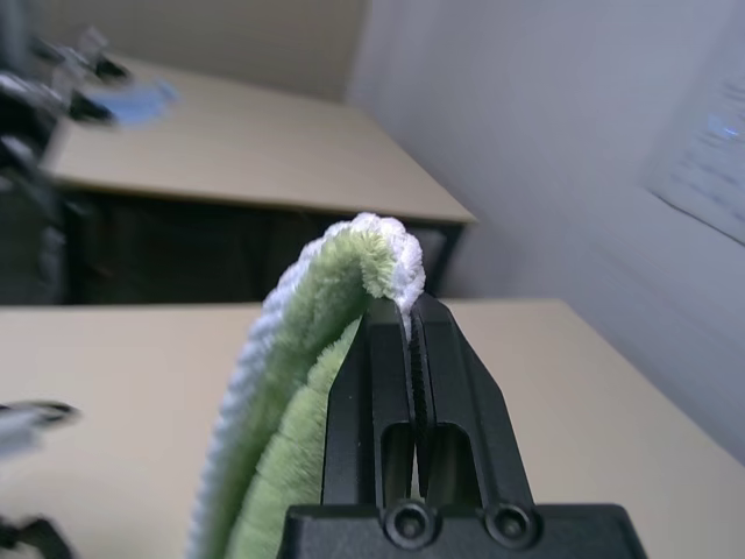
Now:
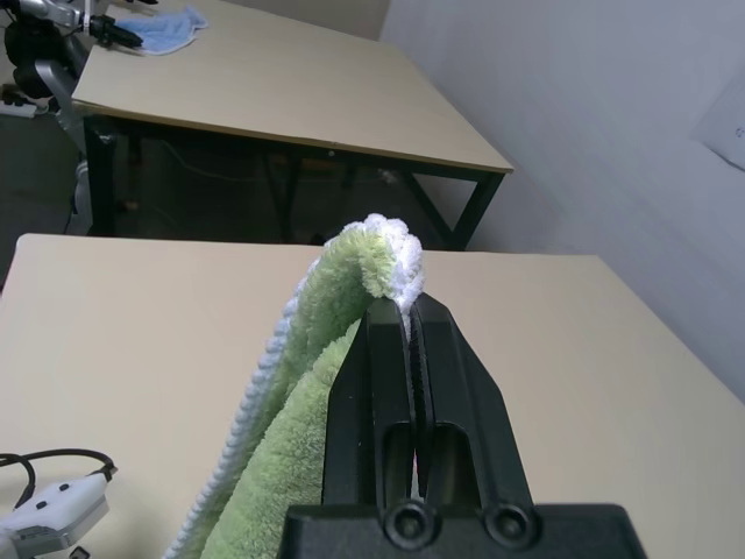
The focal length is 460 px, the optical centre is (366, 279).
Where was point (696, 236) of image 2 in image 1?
[653, 275]
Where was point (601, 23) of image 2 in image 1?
[545, 86]
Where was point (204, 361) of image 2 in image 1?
[179, 427]
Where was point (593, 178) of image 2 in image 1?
[552, 225]
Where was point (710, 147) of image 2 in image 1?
[654, 192]
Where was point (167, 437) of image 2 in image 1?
[141, 509]
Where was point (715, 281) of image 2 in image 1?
[675, 316]
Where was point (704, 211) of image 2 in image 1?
[657, 251]
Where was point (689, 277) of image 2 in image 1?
[651, 314]
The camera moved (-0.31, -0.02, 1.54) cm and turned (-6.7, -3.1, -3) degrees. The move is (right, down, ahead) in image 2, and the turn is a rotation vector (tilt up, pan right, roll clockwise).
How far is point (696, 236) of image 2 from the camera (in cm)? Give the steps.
In image 1: (653, 275)
Lens distortion: small
Corrected for the turn = (653, 275) rotated by (6.7, 3.1, 3) degrees = (692, 236)
Parallax in x = 692 - 696 = -4 px, too small to triangulate
Depth by eye ~ 113.0 cm
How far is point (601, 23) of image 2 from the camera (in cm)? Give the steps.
In image 1: (545, 86)
Lens distortion: small
Corrected for the turn = (545, 86) rotated by (6.7, 3.1, 3) degrees = (598, 25)
Parallax in x = 598 - 601 = -3 px, too small to triangulate
Depth by eye ~ 136.5 cm
